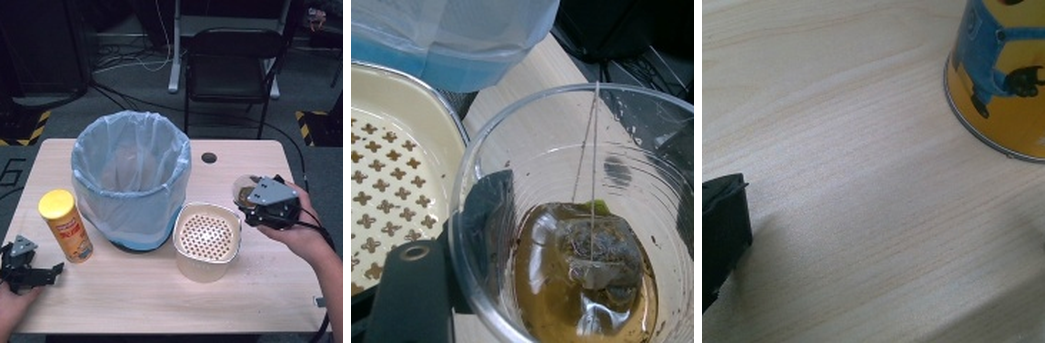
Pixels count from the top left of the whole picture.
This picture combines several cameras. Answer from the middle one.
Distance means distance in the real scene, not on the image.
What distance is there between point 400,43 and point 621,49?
6.492ft

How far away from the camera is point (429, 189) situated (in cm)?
18.6

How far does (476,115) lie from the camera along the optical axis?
14.78 inches

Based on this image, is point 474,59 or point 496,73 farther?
point 496,73

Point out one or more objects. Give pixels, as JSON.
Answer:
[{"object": "wet tea bag", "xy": [598, 253]}]

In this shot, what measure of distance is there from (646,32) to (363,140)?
2105mm

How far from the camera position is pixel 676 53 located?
6.992 ft

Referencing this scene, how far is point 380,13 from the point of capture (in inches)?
6.59

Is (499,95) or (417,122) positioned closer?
(417,122)

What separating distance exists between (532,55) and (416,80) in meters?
0.34

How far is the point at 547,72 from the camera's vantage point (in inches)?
19.09

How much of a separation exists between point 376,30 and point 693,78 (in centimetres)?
237.8

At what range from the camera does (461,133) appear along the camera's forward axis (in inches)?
7.31

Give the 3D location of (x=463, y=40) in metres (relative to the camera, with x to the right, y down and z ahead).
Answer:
(-0.034, -0.076, 0.188)

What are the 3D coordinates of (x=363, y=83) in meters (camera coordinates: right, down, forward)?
(-0.087, -0.049, 0.186)

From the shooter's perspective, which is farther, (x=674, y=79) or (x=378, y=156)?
(x=674, y=79)

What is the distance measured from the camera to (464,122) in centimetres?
36.2

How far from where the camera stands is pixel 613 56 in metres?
1.92
